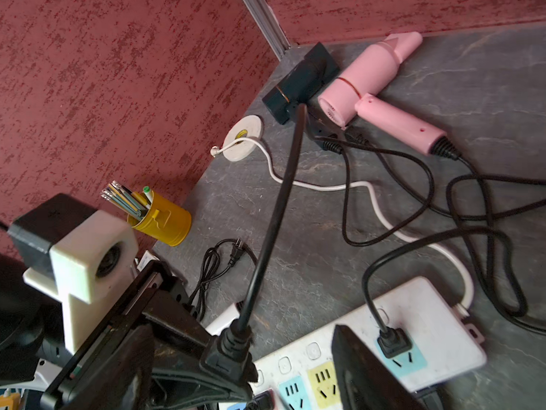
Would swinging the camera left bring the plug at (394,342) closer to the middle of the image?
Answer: no
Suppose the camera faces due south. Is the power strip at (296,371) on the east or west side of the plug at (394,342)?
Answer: east
